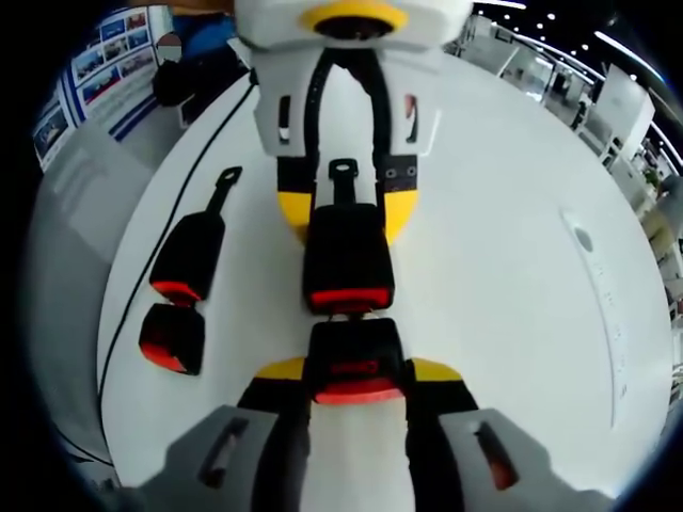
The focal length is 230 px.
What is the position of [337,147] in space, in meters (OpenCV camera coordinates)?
(-0.014, -0.126, 0.230)

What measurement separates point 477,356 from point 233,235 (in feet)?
0.69

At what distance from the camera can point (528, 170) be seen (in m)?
0.23

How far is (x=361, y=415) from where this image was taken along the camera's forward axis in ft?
0.36

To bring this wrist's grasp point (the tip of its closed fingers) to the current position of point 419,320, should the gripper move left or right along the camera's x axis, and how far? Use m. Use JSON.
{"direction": "right", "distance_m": 0.041}

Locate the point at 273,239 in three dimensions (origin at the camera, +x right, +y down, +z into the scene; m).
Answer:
(-0.060, -0.016, 0.171)

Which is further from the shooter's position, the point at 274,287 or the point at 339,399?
the point at 274,287

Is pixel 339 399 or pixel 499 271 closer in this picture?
pixel 339 399

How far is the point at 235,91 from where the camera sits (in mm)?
408

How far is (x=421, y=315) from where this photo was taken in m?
0.14

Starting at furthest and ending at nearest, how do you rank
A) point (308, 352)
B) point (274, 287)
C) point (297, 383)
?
point (274, 287), point (308, 352), point (297, 383)

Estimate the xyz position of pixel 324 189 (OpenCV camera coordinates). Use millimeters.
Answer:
(-23, -64, 197)

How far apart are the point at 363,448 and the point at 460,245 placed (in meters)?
0.16

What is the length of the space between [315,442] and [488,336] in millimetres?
133

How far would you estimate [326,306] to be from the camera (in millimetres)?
126

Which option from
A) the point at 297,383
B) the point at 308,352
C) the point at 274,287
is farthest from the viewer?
the point at 274,287

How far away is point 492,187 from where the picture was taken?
202 mm

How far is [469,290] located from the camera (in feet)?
0.48

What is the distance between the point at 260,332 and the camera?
13.5 centimetres

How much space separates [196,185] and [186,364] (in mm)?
205

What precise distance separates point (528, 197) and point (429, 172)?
13.2 cm

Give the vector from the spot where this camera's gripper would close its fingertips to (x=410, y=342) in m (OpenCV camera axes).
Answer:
(0.034, -0.010, 0.006)

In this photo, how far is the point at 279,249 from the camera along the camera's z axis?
0.17 metres

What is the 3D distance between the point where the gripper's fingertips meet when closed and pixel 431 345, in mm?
49

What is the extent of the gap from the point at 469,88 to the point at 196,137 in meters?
0.66

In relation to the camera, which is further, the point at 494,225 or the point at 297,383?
the point at 494,225

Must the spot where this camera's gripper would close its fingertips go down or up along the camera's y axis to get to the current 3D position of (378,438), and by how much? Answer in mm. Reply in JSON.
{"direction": "down", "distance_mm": 45}
